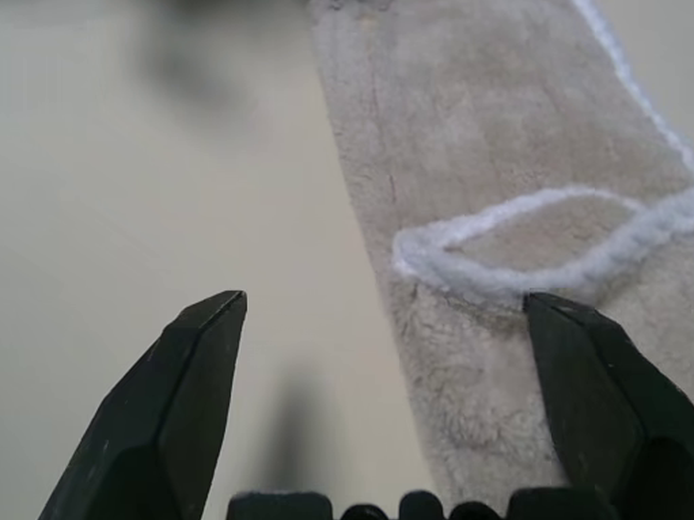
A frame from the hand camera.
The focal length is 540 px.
Operator: Work out whether point (580, 136) or point (131, 27) is the more distant one.
Robot: Point (131, 27)
Operator: Please verify whether the lens is less than 10 inches from point (351, 105). Answer yes or no.
Robot: Yes
Operator: So how far away from us is point (511, 117) in this picture, in inches?
Robot: 8.2 inches
Operator: Estimate how far from the lens point (386, 57) is. (in inches)
Robot: 9.1 inches
Operator: How far is it from point (511, 117) over to point (580, 136), in inches?
Robot: 1.0 inches
Operator: How much is the distance from point (131, 27) to point (571, 250), in inches?
Robot: 8.4 inches
Operator: How far does point (294, 376) lie from the point of view of this shot, in inches?
Robot: 6.1 inches
